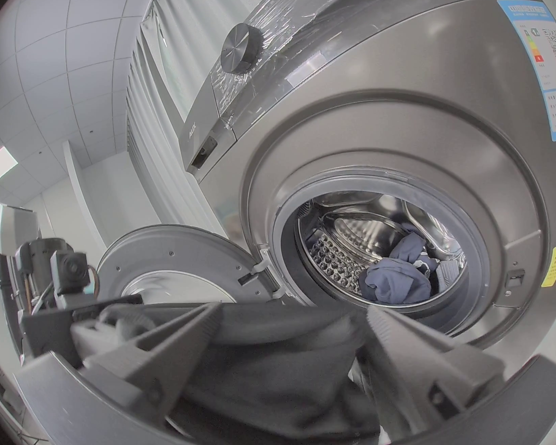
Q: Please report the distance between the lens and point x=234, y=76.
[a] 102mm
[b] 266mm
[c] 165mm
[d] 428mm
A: [c] 165mm
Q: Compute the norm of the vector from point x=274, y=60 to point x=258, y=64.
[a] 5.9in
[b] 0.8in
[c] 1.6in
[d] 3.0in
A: [b] 0.8in
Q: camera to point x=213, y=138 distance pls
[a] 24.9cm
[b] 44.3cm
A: [a] 24.9cm
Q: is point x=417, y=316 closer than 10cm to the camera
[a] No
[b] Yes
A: [a] No
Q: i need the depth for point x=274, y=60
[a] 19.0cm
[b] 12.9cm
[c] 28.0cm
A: [b] 12.9cm
